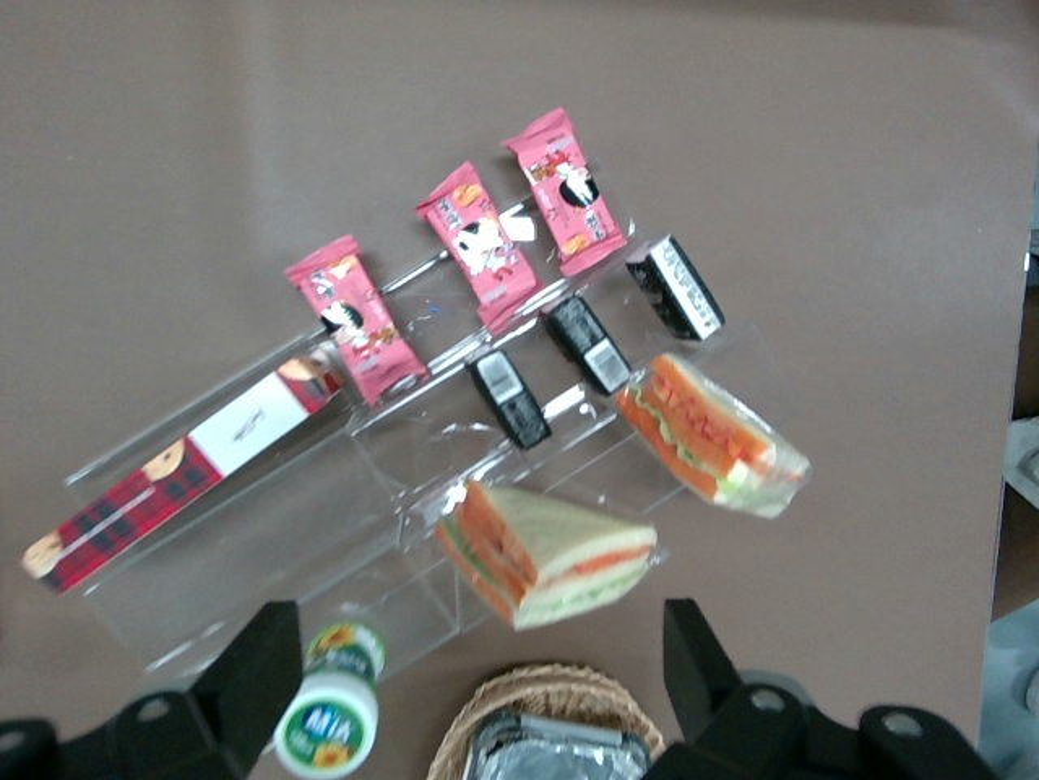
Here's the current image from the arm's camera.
Physically, the sandwich at [546, 559] is about 13 centimeters in length.
